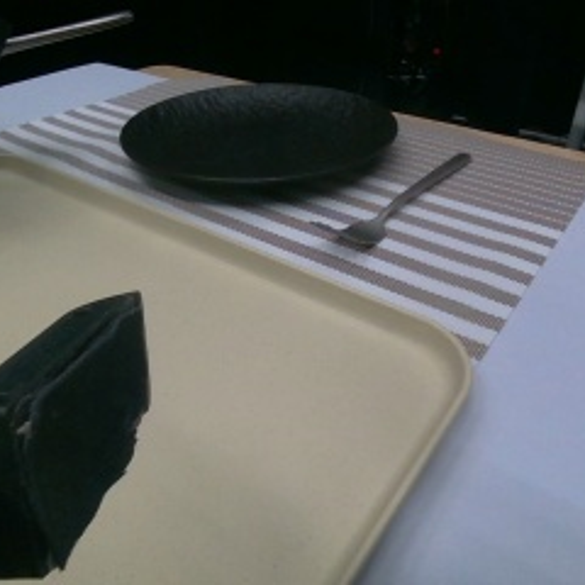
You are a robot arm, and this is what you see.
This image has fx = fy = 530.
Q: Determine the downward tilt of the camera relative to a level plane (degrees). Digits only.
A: 37
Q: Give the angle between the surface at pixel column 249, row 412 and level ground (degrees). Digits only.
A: 1
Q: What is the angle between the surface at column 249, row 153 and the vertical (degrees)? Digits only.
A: 89
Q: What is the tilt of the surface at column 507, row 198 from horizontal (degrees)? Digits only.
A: 1
